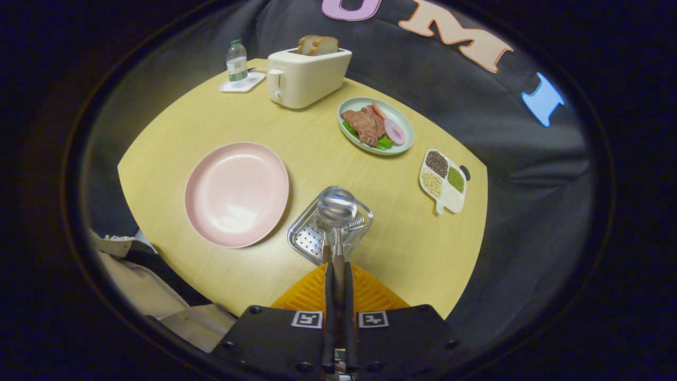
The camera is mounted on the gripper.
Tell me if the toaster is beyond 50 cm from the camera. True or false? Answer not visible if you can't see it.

false

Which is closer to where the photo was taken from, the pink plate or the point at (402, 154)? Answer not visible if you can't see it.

Closer: the pink plate

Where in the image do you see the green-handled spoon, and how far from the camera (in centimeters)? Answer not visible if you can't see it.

not visible

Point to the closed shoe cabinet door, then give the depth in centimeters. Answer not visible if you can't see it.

not visible

